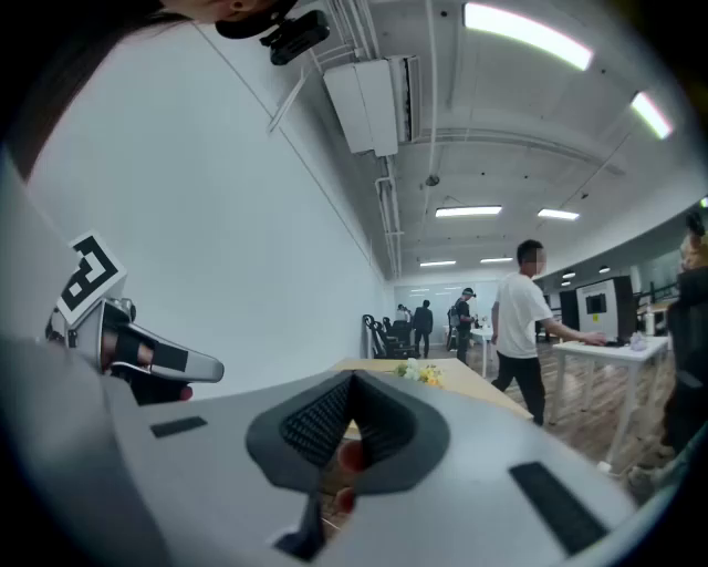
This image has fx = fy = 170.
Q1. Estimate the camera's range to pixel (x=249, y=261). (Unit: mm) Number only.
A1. 612

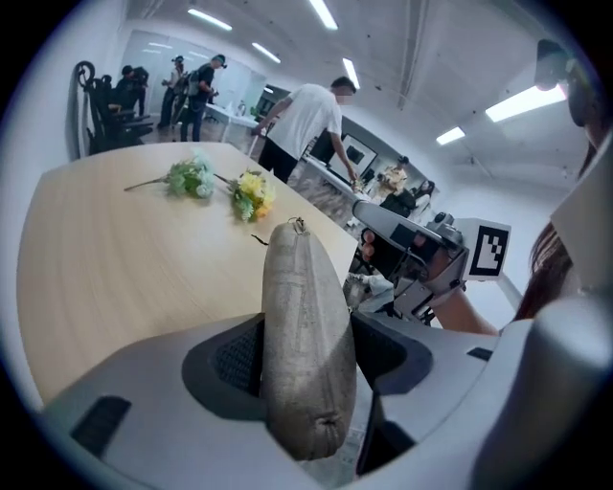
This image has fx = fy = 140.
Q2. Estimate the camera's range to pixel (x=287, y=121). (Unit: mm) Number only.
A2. 1002

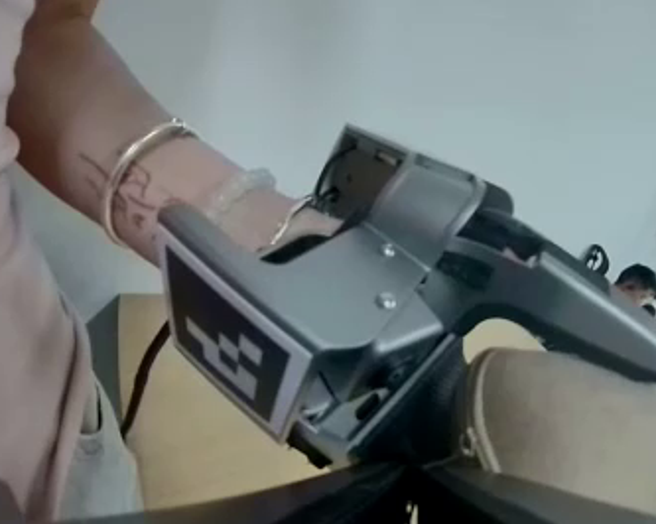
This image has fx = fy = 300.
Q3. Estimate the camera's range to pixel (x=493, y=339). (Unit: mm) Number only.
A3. 660

